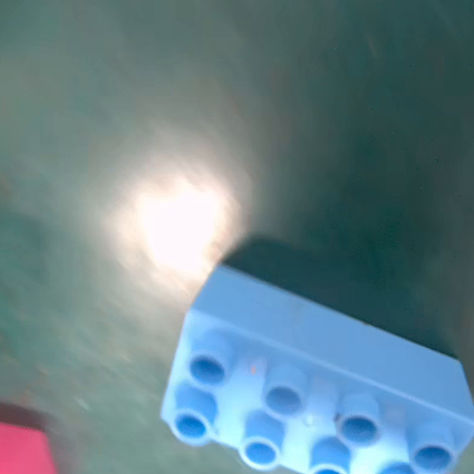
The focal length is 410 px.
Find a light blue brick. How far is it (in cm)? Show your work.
Location: (318, 385)
Endpoints: (178, 343), (463, 451)
Apparent size = √((463 − 178)² + (451 − 343)²) = 305 px
Real size ≈ 6.5 cm
Depth = focal length × real size / apparent size = 410 × 6.5 / 305 = 8.7 cm
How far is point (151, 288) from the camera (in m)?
0.107
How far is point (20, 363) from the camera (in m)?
0.128
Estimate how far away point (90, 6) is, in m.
0.080
